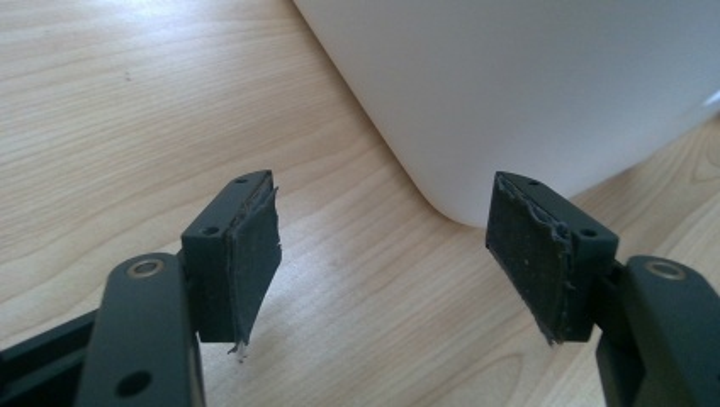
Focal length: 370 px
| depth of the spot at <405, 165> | 17.8 centimetres |
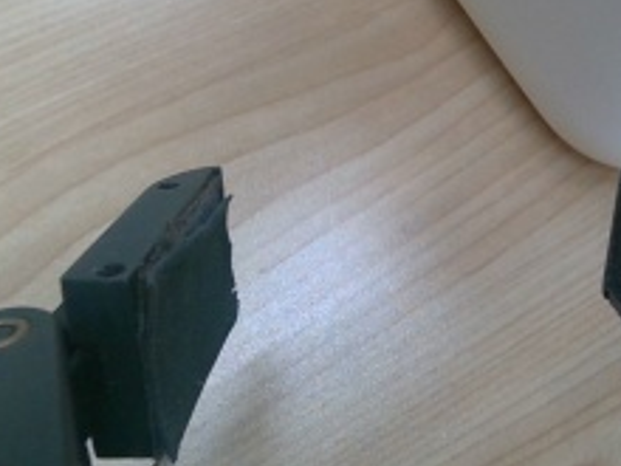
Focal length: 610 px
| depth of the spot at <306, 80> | 18.1 centimetres |
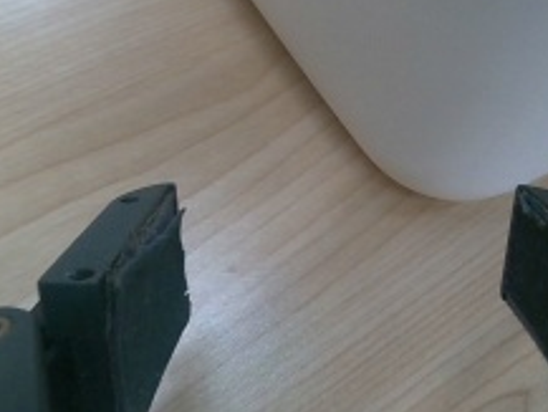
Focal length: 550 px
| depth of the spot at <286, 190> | 16.4 centimetres |
